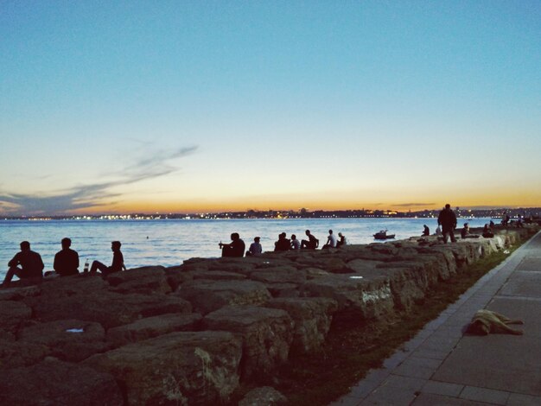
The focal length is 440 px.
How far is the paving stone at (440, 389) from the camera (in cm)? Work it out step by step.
Endpoints: (424, 386), (461, 391)
True size: about 32.9 cm
Apparent size = sqrt((461 - 424)^2 + (391 - 386)^2) = 37 px
Depth = focal length * true size / apparent size = 440 * 32.9 / 37 = 391.2 cm
